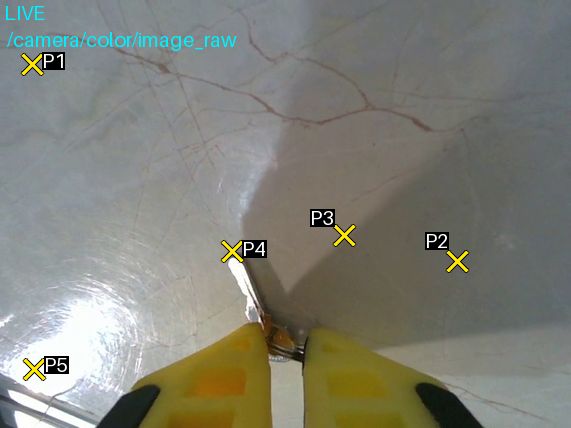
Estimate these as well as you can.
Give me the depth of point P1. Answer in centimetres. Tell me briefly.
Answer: It's roughly 8 centimeters from the lens.
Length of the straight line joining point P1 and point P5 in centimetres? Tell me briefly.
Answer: Looks like 13 centimeters.
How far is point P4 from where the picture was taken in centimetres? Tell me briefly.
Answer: Approximately 9 centimeters.
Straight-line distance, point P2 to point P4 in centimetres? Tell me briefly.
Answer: Approximately 5 centimeters.
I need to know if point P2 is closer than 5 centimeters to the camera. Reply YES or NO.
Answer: NO.
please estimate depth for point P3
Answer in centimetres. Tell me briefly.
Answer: 8 centimeters, roughly.
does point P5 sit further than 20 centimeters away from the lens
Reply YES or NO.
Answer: NO.
